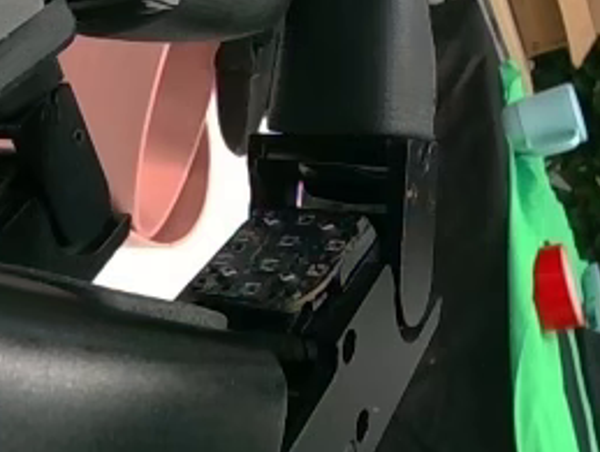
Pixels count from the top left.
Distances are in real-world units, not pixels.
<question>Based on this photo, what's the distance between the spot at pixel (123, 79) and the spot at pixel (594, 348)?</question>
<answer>Straight line: 116cm.</answer>
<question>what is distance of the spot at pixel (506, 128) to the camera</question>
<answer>The camera is 115cm from the spot at pixel (506, 128).</answer>
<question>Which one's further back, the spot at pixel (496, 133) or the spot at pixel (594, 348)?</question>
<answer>Farther: the spot at pixel (594, 348)</answer>
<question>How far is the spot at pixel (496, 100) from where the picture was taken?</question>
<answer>I'd say 115cm.</answer>
